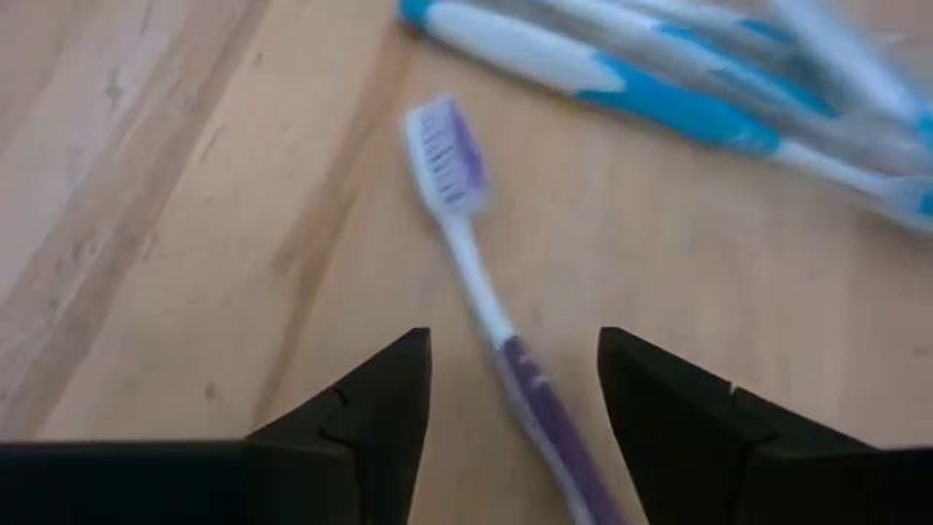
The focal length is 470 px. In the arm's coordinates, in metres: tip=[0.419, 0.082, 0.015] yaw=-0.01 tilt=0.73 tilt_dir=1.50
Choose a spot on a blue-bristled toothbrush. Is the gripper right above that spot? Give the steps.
Blue-bristled toothbrush: at (681, 51)
Spot straight below the gripper: (510, 350)
Error right in the picture: about 0.052 m
Error up in the picture: about 0.087 m
Picture right, in the arm's axes = (cos(yaw), sin(yaw)) = (cos(-0.01), sin(-0.01)) = (1.000, -0.010)
Picture up, in the arm's axes = (-sin(yaw), cos(yaw)) = (0.010, 1.000)
Move = error right * picture right + error up * picture up = 0.052 * (1.000, -0.010) + 0.087 * (0.010, 1.000) = (0.053, 0.086) m
New position = tip + move = (0.419, 0.082) + (0.053, 0.086) = (0.472, 0.168) m
Distance to move = sqrt(0.053^2 + 0.086^2) = 0.101 m
Lined up (within 0.02 m)? 0.101 >= 0.02, so no
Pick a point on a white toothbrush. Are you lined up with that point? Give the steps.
White toothbrush: at (442, 146)
Spot straight below the gripper: (510, 350)
Error right in the picture: about -0.018 m
Error up in the picture: about 0.052 m
Picture right, in the arm's axes = (cos(yaw), sin(yaw)) = (cos(-0.01), sin(-0.01)) = (1.000, -0.010)
Picture up, in the arm's axes = (-sin(yaw), cos(yaw)) = (0.010, 1.000)
Move = error right * picture right + error up * picture up = -0.018 * (1.000, -0.010) + 0.052 * (0.010, 1.000) = (-0.017, 0.052) m
New position = tip + move = (0.419, 0.082) + (-0.017, 0.052) = (0.402, 0.134) m
Distance to move = sqrt((-0.017)^2 + 0.052^2) = 0.055 m
Lined up (within 0.02 m)? 0.055 >= 0.02, so no
